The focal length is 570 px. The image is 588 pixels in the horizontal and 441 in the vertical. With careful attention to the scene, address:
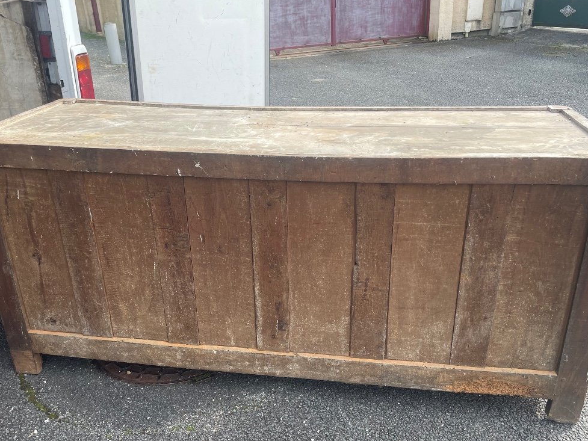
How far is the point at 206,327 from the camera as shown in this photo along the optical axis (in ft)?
8.81

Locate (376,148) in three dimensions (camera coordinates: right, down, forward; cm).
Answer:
(34, -30, 238)

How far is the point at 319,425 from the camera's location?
2.57 metres

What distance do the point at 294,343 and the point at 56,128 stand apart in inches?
60.3

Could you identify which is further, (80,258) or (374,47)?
(374,47)

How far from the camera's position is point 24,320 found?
9.20ft

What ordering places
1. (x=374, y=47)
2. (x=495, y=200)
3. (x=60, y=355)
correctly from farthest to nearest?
(x=374, y=47) → (x=60, y=355) → (x=495, y=200)

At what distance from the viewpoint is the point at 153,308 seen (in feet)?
8.80

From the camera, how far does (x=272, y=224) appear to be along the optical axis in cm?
242

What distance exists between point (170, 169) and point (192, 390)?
1.14 metres

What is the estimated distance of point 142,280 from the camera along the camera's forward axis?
2630 millimetres

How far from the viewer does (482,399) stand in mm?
2725

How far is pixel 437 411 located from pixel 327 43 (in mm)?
12203

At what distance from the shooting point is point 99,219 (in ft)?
8.34

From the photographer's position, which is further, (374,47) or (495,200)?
(374,47)

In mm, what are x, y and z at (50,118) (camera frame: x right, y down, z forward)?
(-1266, -528, 2959)

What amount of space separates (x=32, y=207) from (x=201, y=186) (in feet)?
2.67

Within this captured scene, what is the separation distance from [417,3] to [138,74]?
39.2 feet

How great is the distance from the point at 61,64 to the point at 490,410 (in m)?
3.18

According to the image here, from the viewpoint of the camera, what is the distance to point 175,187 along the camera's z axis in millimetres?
2425

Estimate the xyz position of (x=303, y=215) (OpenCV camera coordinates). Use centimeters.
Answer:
(4, -2, 240)

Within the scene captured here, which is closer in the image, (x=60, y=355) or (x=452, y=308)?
(x=452, y=308)

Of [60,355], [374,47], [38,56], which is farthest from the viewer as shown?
[374,47]
